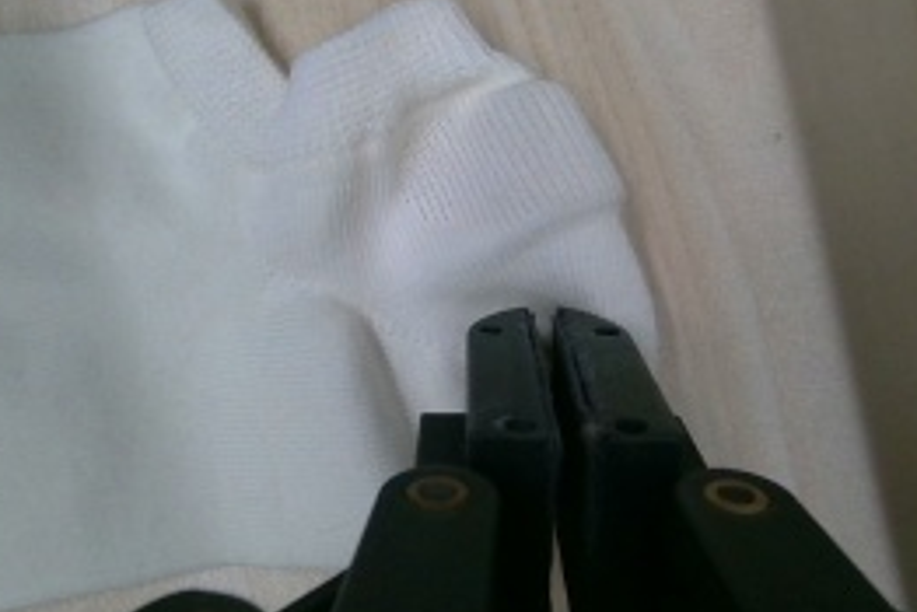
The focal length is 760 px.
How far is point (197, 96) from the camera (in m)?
0.115
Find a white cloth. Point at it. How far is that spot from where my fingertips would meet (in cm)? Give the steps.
Where the fingertips would meet: pixel (524, 359), depth ≈ 11.2 cm
White cloth: pixel (117, 264), depth ≈ 11.5 cm
Ahead = object depth − fingertip depth = 11.5 − 11.2 = 0.3 cm
Right of the fingertips ≈ -6.2 cm
Down from the fingertips ≈ -1.4 cm
Total distance = √(ahead² + right² + down²) = √(0.3² + (-6.2)² + (-1.4)²) = 6.4 cm
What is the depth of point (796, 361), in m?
0.112
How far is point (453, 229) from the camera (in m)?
0.112
